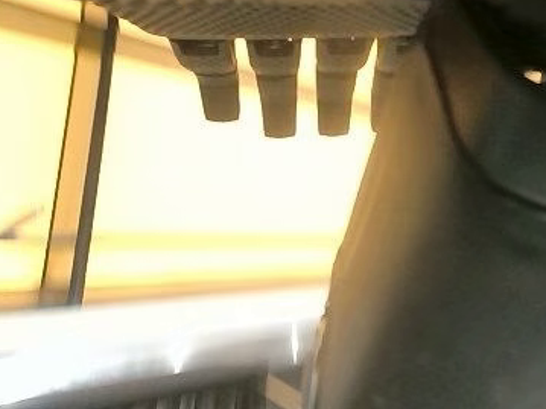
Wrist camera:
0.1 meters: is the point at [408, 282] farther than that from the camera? No
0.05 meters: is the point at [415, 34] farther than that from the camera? Yes
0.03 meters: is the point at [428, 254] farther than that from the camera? Yes
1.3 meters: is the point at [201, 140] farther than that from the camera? No
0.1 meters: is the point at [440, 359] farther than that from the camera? No
